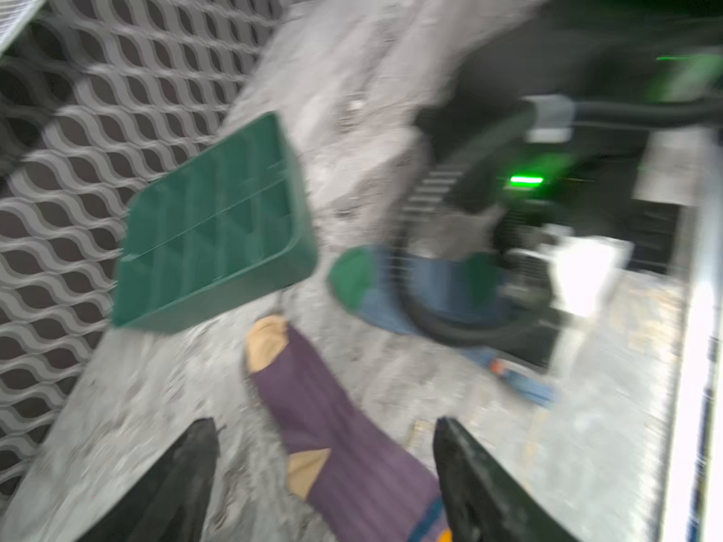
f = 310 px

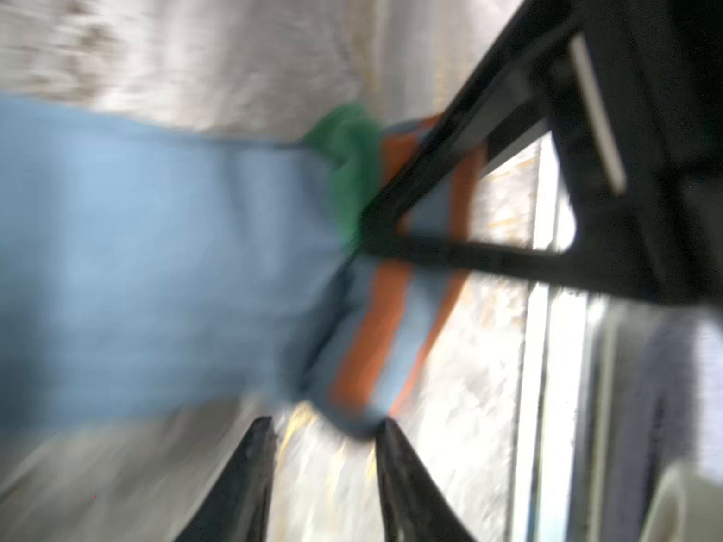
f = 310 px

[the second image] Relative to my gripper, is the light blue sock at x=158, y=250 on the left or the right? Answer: left
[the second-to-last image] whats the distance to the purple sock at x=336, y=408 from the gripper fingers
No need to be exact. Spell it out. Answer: ten inches
